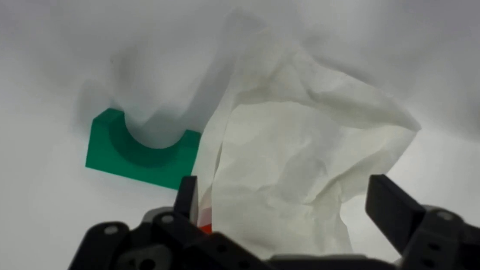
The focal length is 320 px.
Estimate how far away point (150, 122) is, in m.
0.206
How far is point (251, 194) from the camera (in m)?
0.215
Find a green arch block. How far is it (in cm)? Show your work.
Position in the image: (117, 156)
Edges: (90, 135), (194, 162)
Span in pixels = sqrt((194 - 90)^2 + (162 - 135)^2) = 107 px
Physical span ≈ 6.0 cm
Distance from the camera = focal length * physical span / span in pixels = 320 * 6.0 / 107 = 17.9 cm
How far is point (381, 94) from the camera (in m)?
0.195
